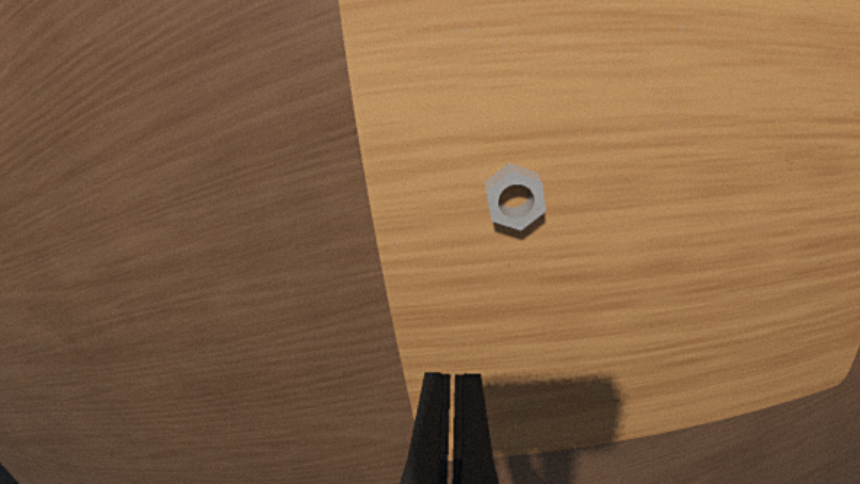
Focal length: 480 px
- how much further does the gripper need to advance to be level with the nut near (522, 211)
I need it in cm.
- I'd say 7.0 cm.
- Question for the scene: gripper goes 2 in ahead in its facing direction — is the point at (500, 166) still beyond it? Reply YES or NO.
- YES
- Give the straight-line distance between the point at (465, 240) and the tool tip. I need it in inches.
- Approximately 2.9 in.
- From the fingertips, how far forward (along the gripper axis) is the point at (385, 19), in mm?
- 78 mm along the approach axis.
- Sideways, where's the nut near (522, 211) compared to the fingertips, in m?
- For the nut near (522, 211): 0.023 m to the right.
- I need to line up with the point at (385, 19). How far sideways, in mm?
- Approximately 23 mm to the left.
